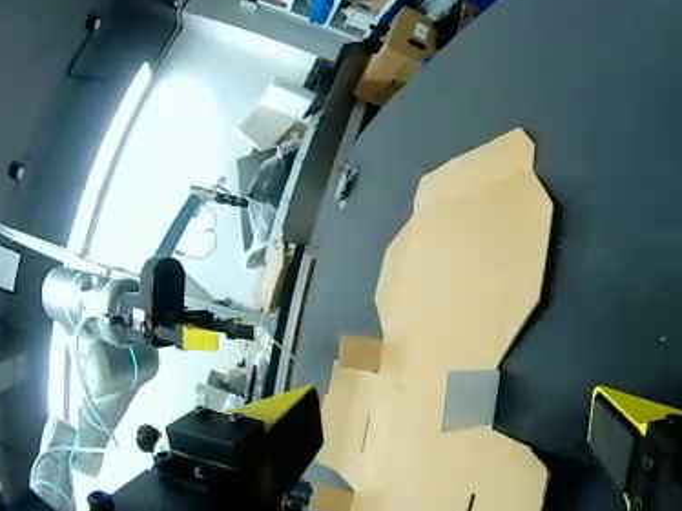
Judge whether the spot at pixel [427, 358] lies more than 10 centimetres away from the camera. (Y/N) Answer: Y
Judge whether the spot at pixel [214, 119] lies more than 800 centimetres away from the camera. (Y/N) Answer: N
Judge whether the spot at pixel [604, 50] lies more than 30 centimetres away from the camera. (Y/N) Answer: N
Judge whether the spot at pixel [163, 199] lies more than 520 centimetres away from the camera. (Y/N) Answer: N
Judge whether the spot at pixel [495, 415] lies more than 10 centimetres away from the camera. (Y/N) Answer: Y
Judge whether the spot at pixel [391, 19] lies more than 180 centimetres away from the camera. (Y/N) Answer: Y
